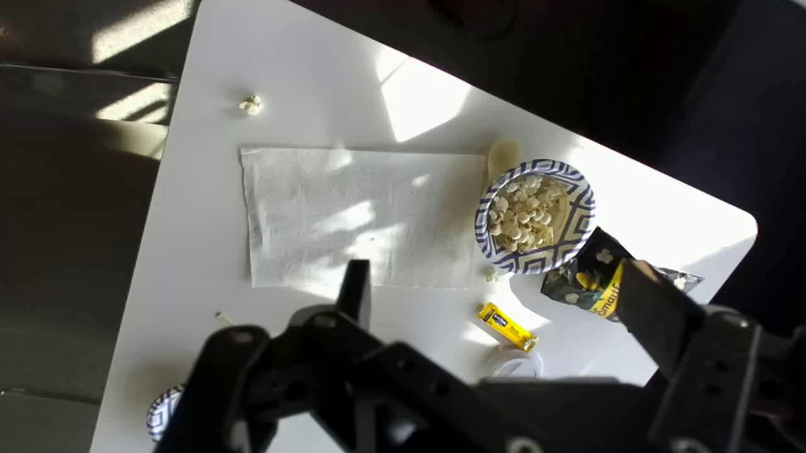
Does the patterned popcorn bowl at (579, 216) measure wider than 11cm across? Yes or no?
yes
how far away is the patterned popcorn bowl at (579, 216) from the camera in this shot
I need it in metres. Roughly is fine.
About 0.58m.
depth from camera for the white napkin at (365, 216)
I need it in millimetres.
Its depth is about 569mm.
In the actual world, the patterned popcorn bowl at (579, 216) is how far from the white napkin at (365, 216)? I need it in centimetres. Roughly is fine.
My estimate is 27cm.
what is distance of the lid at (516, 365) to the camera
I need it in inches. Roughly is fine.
The depth is 27in.
